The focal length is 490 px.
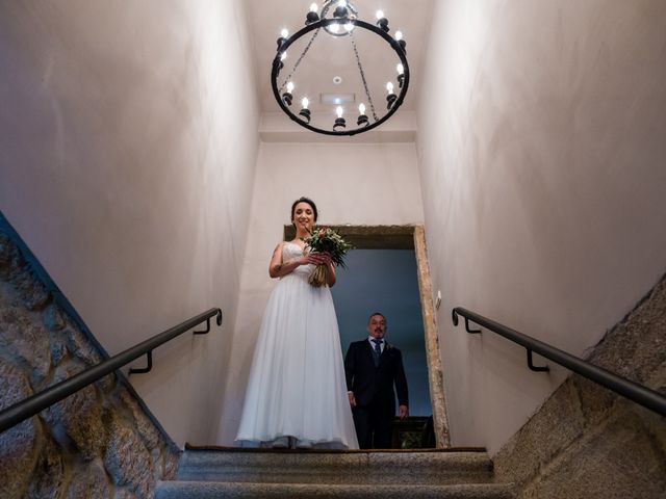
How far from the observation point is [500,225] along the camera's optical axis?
2.46 m

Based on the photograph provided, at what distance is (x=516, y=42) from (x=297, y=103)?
3644mm

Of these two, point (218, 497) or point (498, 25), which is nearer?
point (218, 497)

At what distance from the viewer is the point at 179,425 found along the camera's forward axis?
2.58 meters

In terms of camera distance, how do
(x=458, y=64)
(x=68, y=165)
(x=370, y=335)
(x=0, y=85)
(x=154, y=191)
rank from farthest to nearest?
(x=370, y=335)
(x=458, y=64)
(x=154, y=191)
(x=68, y=165)
(x=0, y=85)

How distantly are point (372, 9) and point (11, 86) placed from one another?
4304 mm

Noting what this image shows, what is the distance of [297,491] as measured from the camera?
2.14m

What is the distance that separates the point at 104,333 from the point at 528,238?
5.65 feet

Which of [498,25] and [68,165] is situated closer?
[68,165]

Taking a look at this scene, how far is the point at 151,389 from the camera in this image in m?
2.18

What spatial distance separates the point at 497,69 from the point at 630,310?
176 centimetres

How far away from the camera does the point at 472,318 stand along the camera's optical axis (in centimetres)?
257

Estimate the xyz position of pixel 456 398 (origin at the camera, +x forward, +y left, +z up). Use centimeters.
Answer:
(341, -86, -105)

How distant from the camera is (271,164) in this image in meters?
5.53

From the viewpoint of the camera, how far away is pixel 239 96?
448 centimetres

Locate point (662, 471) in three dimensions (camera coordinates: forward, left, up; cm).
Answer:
(115, -78, -52)

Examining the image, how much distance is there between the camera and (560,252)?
5.76ft

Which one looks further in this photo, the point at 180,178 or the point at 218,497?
the point at 180,178

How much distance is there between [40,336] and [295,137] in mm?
4535

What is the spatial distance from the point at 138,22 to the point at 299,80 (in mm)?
3541

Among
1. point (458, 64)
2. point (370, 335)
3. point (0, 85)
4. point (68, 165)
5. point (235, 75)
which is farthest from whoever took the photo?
point (370, 335)

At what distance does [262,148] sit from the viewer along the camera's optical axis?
567 cm

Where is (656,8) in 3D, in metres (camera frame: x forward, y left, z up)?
(1.26, -0.84, 0.62)
